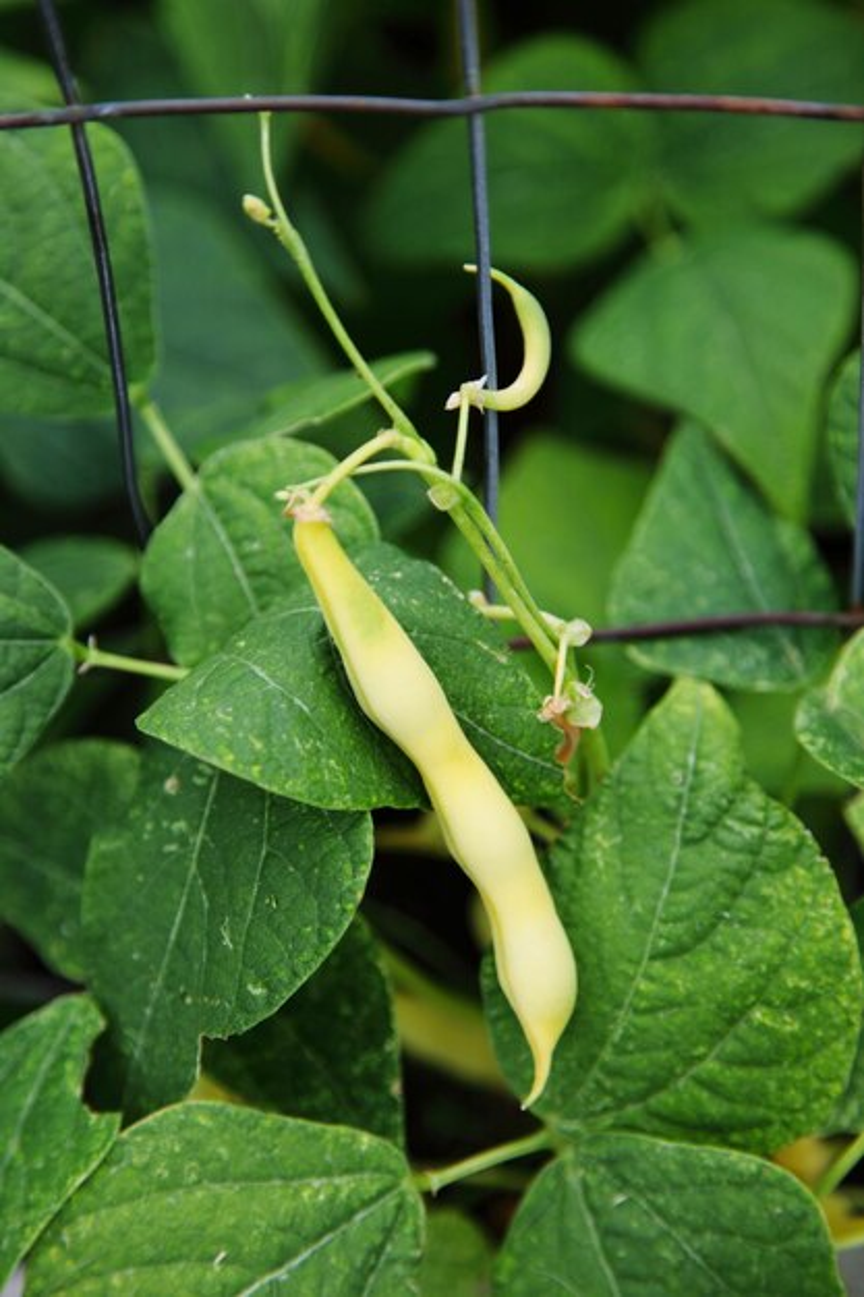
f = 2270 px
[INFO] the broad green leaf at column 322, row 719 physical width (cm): 5
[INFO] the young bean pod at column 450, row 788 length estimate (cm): 11
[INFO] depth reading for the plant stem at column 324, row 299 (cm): 42
